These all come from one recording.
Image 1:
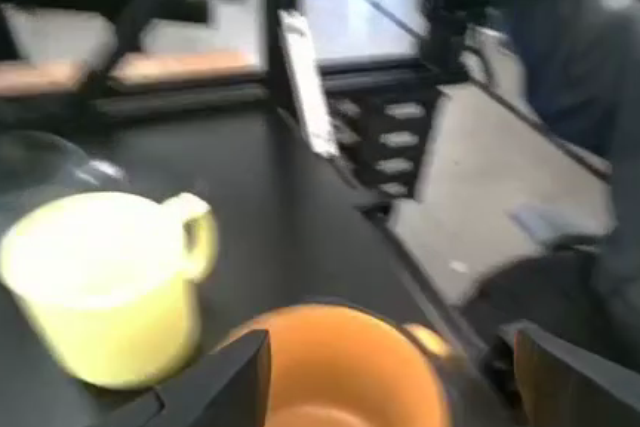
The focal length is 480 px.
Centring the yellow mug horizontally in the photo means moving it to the right.
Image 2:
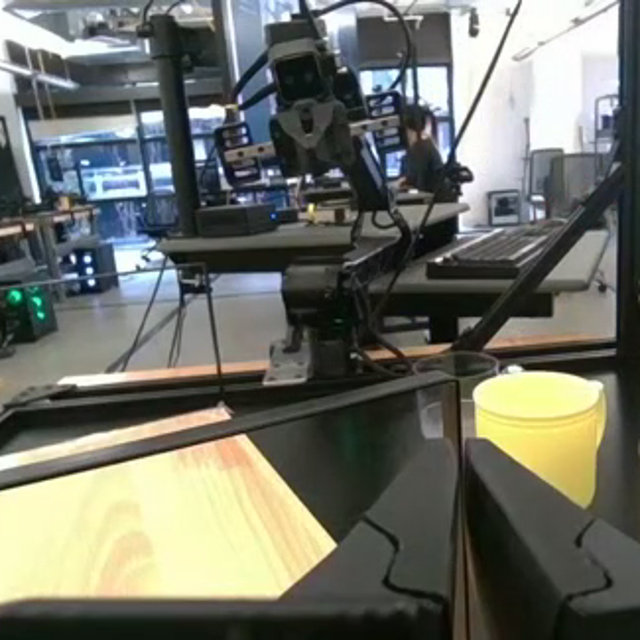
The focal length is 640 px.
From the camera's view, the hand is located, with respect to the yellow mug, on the left.
